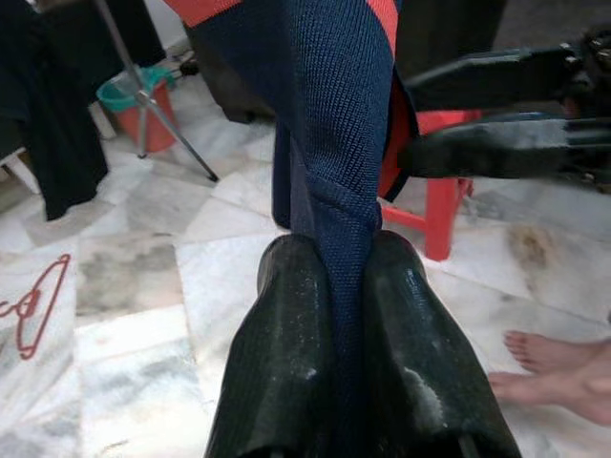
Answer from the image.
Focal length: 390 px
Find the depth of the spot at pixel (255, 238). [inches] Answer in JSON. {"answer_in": 47.5}
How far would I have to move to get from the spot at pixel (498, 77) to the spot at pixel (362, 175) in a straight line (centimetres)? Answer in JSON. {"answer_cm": 17.1}
